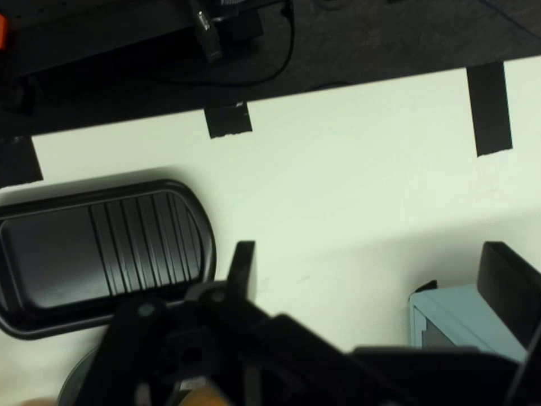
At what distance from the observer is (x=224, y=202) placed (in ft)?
1.61

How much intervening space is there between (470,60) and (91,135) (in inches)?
49.31

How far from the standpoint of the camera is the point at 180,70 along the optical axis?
1.21 metres

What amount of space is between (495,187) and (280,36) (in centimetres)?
88.4

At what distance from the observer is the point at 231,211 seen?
1.622 feet

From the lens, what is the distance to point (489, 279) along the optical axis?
0.486ft

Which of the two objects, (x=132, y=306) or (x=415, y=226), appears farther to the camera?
(x=415, y=226)

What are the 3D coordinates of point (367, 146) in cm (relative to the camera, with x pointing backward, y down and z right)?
(-50.0, -6.8, 11.9)

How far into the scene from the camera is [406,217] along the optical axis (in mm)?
524

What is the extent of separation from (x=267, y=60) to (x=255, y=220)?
861mm

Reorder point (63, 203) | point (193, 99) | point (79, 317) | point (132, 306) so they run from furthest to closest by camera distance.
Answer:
point (193, 99) > point (79, 317) > point (63, 203) > point (132, 306)

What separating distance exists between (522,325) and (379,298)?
42.8 centimetres

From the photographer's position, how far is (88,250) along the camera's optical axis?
18.82 inches

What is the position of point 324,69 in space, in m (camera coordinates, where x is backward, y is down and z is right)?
(-1.260, -0.410, 0.167)

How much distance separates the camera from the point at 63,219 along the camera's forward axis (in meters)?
0.47

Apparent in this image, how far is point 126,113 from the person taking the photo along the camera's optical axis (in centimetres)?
122.0

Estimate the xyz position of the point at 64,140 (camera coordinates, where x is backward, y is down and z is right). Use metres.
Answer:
(-0.457, -0.068, -0.223)

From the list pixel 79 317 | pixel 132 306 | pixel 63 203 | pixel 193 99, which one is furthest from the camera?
pixel 193 99

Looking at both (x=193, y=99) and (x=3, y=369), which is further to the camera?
(x=193, y=99)

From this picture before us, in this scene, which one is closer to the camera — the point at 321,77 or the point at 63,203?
the point at 63,203

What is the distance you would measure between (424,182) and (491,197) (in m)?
0.10

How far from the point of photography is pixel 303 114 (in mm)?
483

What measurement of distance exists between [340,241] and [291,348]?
0.44m
